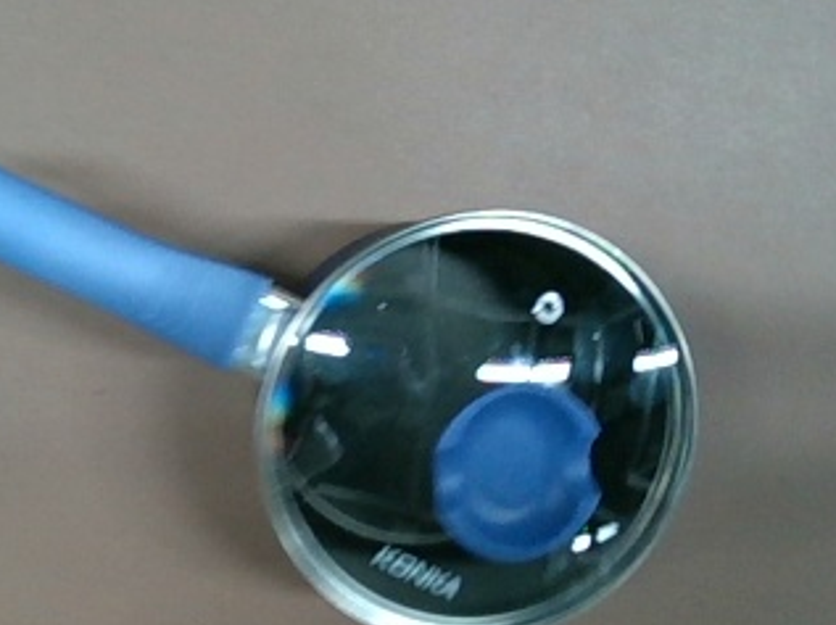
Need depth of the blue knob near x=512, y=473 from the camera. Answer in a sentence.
The range from the camera to the blue knob near x=512, y=473 is 0.347 m.

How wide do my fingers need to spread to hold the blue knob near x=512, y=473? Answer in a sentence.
The blue knob near x=512, y=473 is roughly 0.055 m across.

